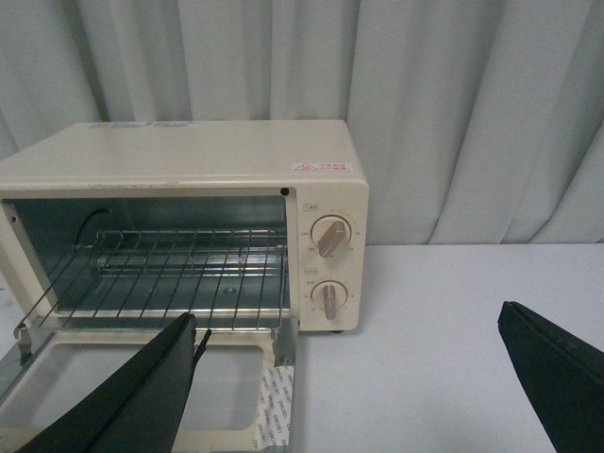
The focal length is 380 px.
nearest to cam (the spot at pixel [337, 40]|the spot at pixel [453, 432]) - The spot at pixel [453, 432]
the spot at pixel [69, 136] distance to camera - 43.9 centimeters
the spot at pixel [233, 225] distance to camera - 53.1 centimeters
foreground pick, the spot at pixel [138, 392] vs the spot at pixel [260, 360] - The spot at pixel [138, 392]
